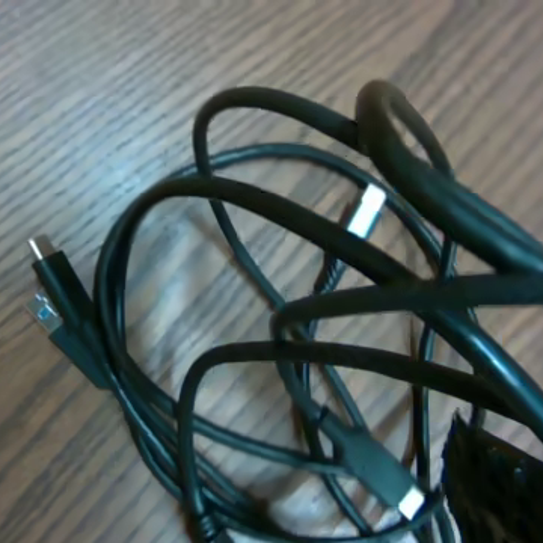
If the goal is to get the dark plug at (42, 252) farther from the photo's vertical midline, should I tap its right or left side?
right

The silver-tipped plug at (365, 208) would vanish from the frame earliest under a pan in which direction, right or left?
left

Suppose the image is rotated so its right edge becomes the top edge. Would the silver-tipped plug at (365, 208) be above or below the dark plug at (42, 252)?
above

